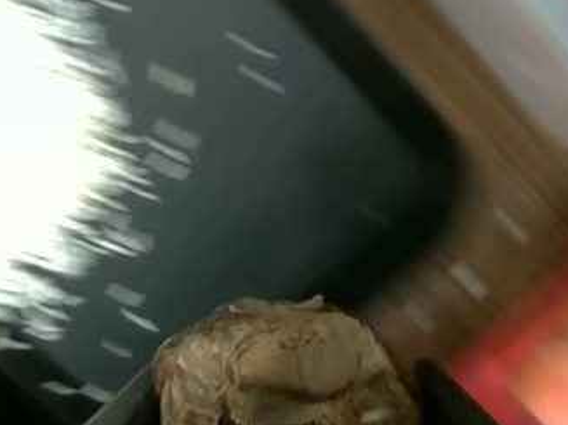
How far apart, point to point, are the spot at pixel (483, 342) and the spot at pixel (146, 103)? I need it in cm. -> 15
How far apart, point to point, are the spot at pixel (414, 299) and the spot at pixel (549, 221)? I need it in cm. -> 6
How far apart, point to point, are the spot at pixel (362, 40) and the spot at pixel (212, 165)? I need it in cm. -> 6
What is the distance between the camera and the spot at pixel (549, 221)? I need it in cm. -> 20
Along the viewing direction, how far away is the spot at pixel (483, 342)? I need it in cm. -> 21
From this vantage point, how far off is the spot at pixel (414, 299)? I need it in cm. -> 20
